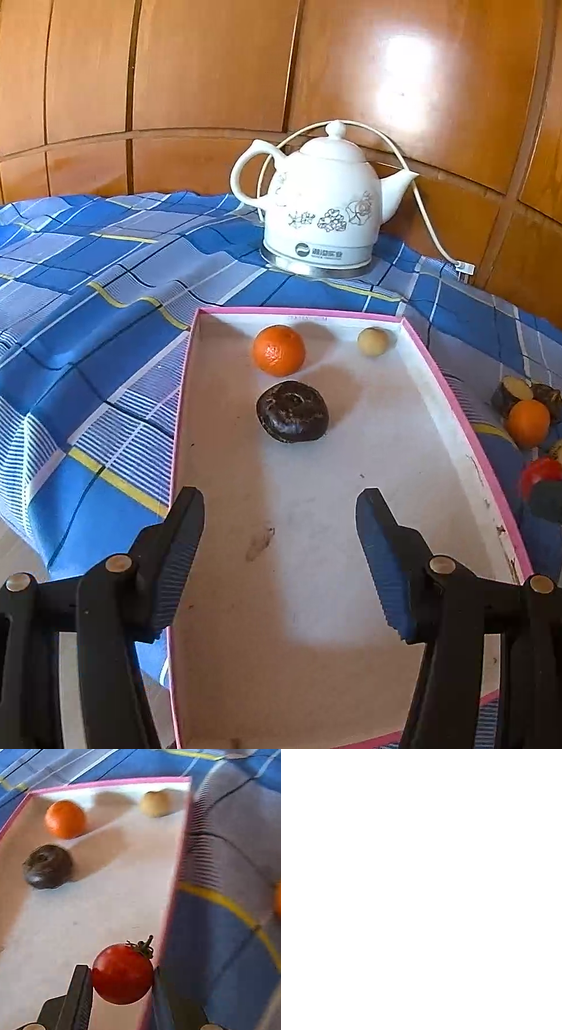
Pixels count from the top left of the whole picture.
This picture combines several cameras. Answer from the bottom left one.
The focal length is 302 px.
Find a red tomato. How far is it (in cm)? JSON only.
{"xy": [122, 973], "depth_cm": 11.6}
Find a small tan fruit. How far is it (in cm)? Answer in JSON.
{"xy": [155, 804], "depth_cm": 26.5}
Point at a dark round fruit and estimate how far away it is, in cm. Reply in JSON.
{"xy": [49, 867], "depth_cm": 24.6}
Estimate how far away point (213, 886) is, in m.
0.197
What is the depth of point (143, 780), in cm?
27.5
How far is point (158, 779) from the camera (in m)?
0.270
